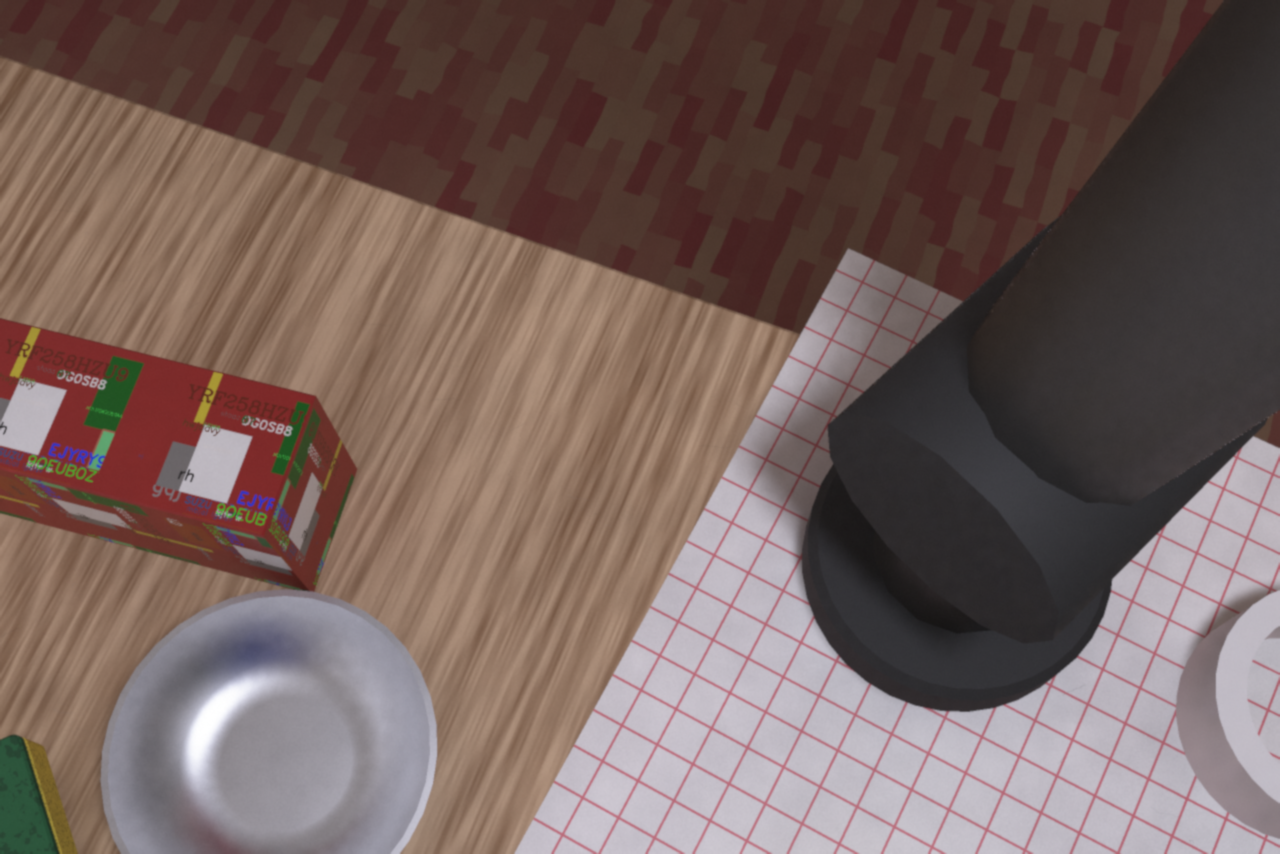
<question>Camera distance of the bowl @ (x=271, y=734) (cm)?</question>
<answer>63.2</answer>
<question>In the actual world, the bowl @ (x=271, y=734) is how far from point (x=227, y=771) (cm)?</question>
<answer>2.4</answer>
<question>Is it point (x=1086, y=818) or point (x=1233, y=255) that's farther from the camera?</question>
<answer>point (x=1086, y=818)</answer>
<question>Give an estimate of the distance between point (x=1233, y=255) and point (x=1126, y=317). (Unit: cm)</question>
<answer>4.6</answer>
